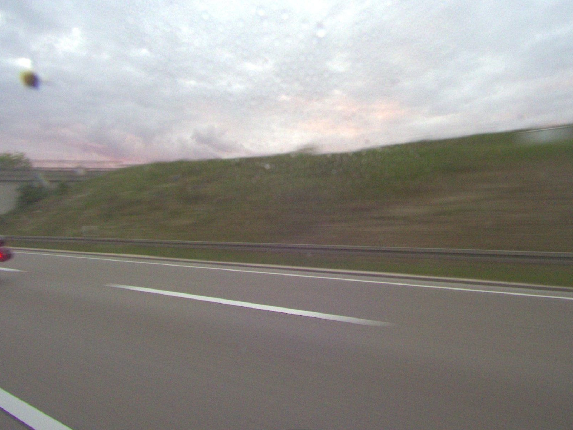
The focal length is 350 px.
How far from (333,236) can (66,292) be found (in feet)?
34.2

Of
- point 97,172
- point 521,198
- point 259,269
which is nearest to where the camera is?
point 259,269

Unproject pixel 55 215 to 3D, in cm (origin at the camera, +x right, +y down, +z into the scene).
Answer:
(-2075, 2, 3227)

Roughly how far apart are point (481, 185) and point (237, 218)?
40.5ft

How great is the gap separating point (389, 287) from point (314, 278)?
2261 millimetres

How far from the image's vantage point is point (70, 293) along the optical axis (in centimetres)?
769

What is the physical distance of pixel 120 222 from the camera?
1014 inches

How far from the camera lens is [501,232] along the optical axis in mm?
12309

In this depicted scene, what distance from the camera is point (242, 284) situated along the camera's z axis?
8771 mm

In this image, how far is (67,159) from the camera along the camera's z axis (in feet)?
137

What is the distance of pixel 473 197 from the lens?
47.6ft

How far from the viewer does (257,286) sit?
835cm

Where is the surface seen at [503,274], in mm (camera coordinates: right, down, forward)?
(6189, 1620, 9815)

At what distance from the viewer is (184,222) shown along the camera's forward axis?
21864mm

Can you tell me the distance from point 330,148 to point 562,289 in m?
18.5

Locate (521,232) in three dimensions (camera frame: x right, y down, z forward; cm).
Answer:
(819, 59, 1202)

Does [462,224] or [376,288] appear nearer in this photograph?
[376,288]

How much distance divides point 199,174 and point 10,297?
2175cm

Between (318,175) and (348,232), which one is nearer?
(348,232)

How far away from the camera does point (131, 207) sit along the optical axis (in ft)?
89.1

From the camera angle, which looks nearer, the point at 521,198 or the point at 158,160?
the point at 521,198

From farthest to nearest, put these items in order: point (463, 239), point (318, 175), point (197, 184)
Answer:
point (197, 184) > point (318, 175) > point (463, 239)

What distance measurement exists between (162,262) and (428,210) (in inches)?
438
